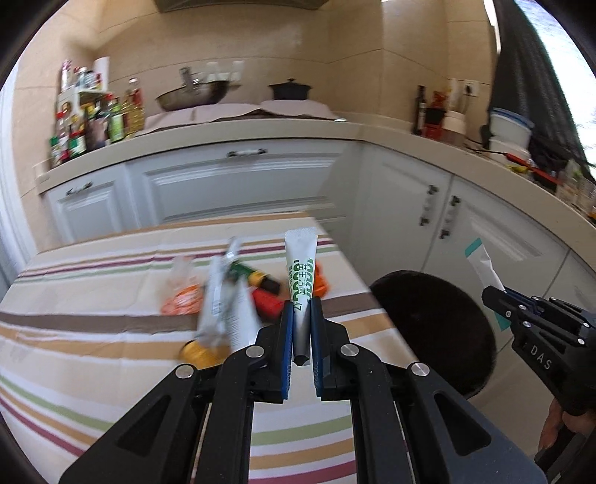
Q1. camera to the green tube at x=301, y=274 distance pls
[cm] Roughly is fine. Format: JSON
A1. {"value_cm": 13}

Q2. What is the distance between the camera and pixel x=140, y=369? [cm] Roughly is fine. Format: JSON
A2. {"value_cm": 16}

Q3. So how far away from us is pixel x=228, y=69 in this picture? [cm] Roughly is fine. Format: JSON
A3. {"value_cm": 80}

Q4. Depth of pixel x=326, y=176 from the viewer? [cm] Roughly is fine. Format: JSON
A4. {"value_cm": 78}

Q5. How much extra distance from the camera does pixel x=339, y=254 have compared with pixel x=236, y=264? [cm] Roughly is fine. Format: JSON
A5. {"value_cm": 6}

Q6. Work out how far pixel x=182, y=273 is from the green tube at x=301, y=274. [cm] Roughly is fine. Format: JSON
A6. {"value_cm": 17}

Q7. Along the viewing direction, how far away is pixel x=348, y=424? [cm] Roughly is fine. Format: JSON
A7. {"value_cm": 14}

